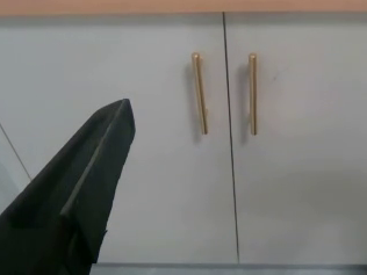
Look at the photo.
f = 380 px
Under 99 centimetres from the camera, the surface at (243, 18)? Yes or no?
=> yes
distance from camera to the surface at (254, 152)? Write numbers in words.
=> sixty-eight centimetres
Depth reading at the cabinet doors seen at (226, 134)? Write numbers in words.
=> sixty-six centimetres
